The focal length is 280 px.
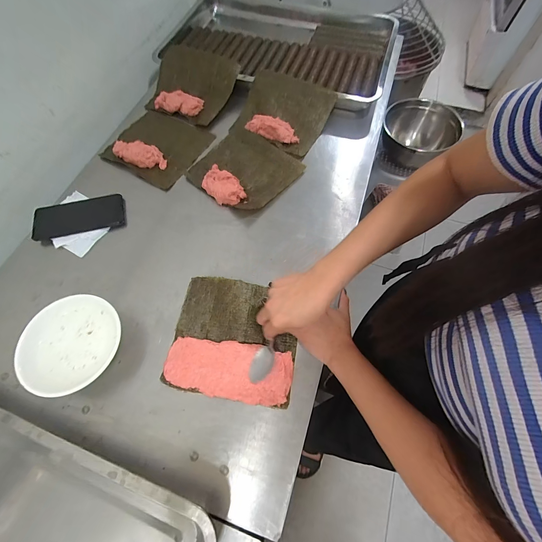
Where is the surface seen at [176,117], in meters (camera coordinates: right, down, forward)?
(-0.230, -0.373, 0.675)

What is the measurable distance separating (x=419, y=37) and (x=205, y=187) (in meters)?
1.068

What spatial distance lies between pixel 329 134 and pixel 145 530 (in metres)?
0.764

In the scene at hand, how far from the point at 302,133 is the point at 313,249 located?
30.5 centimetres

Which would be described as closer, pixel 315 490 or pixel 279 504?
pixel 279 504

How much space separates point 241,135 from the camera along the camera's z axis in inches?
25.14

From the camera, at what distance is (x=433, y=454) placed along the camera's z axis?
0.854 ft

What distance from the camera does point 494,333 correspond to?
167 millimetres

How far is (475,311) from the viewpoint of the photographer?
18.0 centimetres

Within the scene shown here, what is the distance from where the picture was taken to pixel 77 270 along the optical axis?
507 mm

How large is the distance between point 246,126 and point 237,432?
2.006 ft

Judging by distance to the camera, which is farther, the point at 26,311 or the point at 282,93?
the point at 282,93

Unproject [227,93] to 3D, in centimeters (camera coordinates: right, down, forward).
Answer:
(-10.7, -44.1, 68.7)

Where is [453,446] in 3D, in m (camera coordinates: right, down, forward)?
(0.178, 0.170, 0.270)

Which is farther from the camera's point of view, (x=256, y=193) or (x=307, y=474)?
(x=307, y=474)

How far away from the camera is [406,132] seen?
1065 mm

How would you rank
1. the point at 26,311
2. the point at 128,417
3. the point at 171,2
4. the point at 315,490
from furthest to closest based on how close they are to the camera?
1. the point at 315,490
2. the point at 171,2
3. the point at 26,311
4. the point at 128,417

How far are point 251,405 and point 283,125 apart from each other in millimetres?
575

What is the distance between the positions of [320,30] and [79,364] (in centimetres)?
99.6

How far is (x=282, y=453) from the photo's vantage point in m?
0.382

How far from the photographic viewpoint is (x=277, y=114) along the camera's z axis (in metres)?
0.642

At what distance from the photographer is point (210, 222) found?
1.823ft

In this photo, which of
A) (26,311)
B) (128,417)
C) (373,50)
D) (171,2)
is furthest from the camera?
(171,2)
